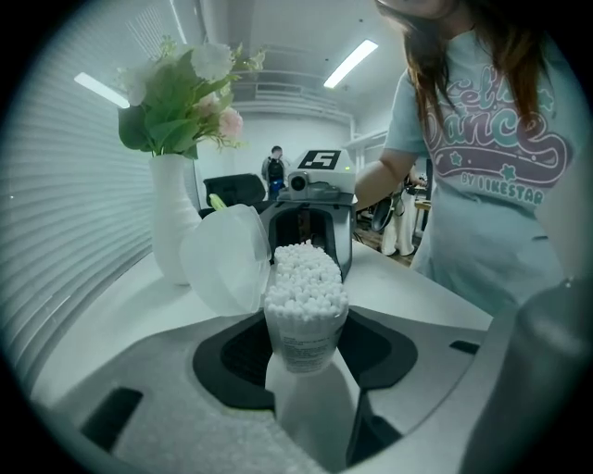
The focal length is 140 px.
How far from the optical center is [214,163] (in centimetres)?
121.6

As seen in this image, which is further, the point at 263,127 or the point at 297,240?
the point at 263,127

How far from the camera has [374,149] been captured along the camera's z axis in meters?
2.648

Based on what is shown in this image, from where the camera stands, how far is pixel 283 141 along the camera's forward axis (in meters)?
2.671

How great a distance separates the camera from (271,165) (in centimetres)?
211.3

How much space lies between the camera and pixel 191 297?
0.572 feet

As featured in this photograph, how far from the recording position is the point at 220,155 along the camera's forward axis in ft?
4.764

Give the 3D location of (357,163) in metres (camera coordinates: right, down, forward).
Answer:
(1.417, -1.928, 3.134)

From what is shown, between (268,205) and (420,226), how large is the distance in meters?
2.730

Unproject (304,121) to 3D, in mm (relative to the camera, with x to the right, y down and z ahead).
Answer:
(82, -2703, 2644)

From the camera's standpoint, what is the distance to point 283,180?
2.215 metres

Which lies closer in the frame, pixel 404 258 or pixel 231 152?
pixel 404 258

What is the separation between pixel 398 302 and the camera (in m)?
0.159

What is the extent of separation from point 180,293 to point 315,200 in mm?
257

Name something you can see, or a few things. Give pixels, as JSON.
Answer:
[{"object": "container", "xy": [303, 311]}]

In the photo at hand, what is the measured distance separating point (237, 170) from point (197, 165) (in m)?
2.066

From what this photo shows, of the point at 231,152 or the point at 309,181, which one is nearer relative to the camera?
the point at 309,181

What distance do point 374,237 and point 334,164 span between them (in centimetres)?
249.9
